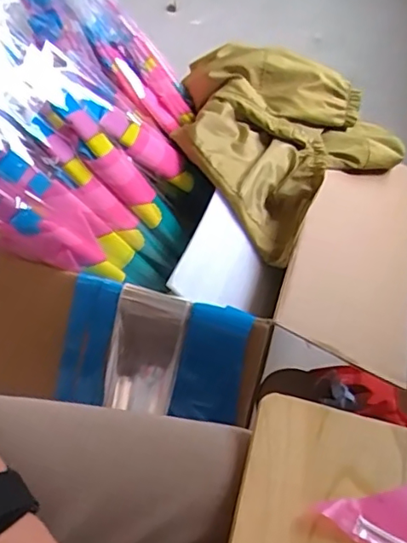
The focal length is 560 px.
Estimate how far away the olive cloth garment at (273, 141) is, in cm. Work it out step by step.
Edges: (193, 62), (312, 202)
Actual size ≈ 32.3 cm
Size in the image = √((312 - 193)² + (202 - 62)²) = 184 px
Depth = focal length · actual size / size in the image = 560 · 32.3 / 184 = 98.3 cm
